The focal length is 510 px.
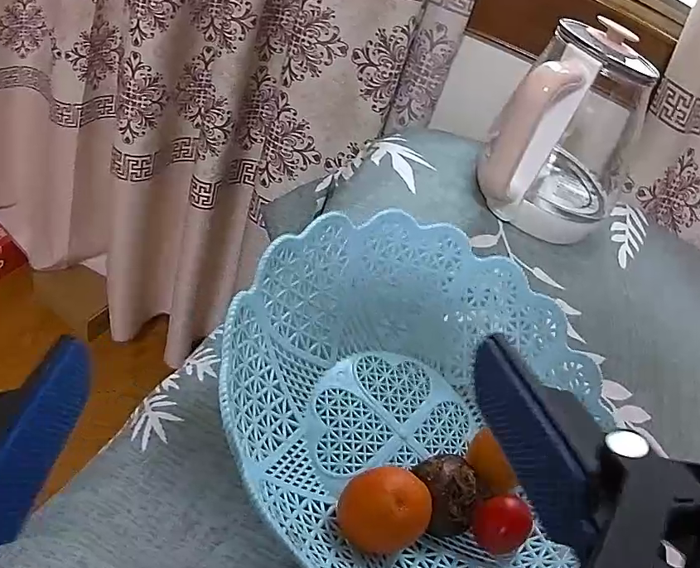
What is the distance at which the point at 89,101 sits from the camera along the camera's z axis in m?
0.812

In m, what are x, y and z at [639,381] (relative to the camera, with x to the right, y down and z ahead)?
(0.230, 0.084, 0.355)

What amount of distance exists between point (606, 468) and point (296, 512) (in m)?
0.147

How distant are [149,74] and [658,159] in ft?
2.339

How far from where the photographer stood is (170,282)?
985mm

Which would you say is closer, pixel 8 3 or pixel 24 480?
pixel 24 480

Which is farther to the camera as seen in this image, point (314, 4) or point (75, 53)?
point (75, 53)

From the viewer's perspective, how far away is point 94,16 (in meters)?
0.711

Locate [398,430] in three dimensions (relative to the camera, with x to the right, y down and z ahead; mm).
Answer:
(27, 76, 259)

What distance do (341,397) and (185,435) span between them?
0.262 feet

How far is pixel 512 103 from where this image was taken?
37.8cm

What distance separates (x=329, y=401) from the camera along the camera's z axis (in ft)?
0.837

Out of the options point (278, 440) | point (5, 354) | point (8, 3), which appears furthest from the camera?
point (5, 354)

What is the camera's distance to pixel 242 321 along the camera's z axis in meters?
0.206

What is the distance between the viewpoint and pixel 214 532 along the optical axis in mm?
193

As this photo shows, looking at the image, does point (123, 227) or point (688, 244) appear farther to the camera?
point (123, 227)

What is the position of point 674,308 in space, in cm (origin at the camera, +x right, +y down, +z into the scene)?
(33.2, 3.8, 44.5)

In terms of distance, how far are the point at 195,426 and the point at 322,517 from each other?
74mm

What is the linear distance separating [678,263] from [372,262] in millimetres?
443

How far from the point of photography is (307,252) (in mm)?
250

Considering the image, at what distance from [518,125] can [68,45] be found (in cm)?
78.2

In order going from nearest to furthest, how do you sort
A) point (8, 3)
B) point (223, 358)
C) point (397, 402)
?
point (223, 358)
point (397, 402)
point (8, 3)

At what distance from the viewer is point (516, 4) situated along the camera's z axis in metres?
0.562
